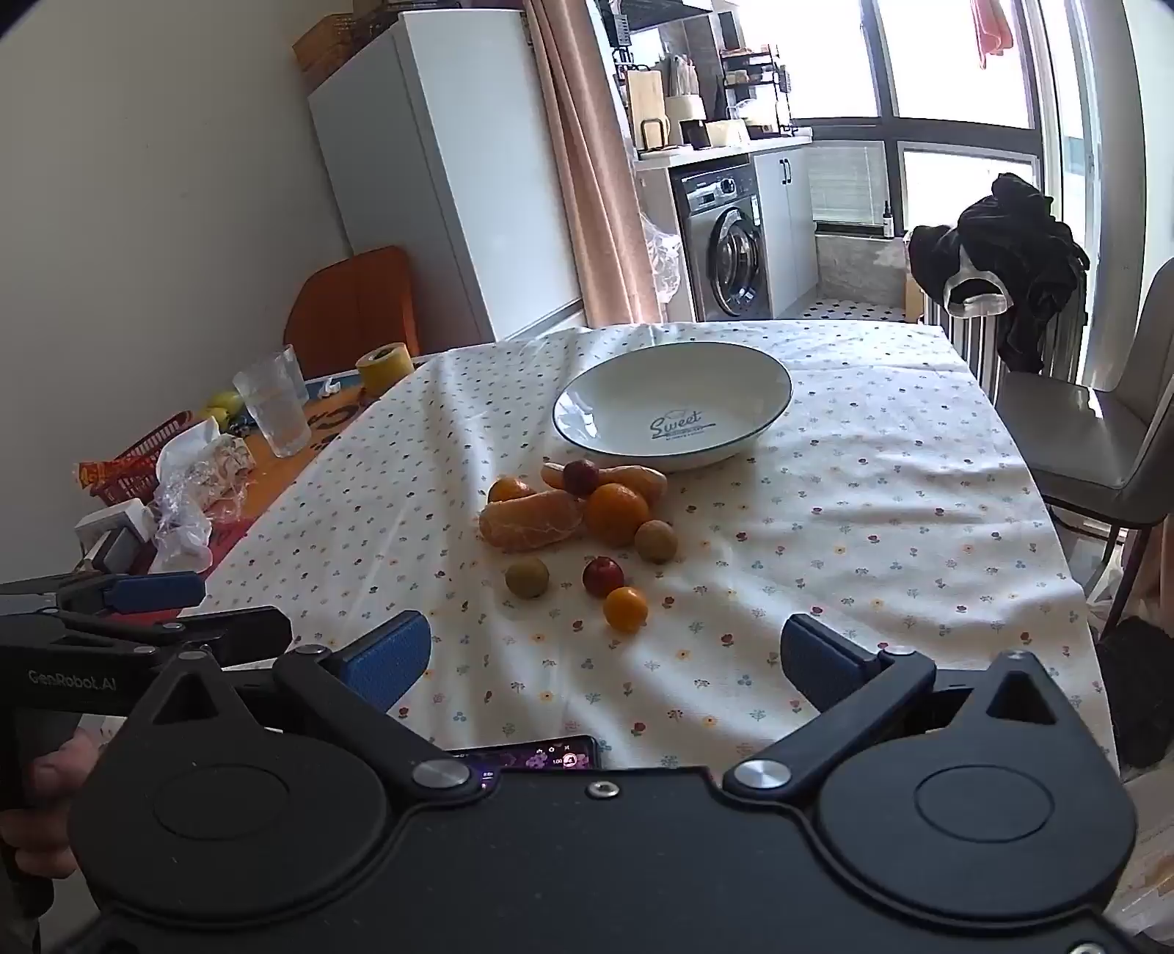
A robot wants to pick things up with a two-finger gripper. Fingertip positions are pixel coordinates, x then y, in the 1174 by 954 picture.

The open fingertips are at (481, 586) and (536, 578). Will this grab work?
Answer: No

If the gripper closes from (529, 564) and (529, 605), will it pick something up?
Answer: Yes

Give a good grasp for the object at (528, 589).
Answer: [[486, 591], [573, 575]]

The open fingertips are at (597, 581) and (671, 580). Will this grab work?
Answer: No

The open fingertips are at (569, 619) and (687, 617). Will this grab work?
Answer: Yes

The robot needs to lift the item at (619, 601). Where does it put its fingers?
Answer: [[588, 615], [667, 616]]

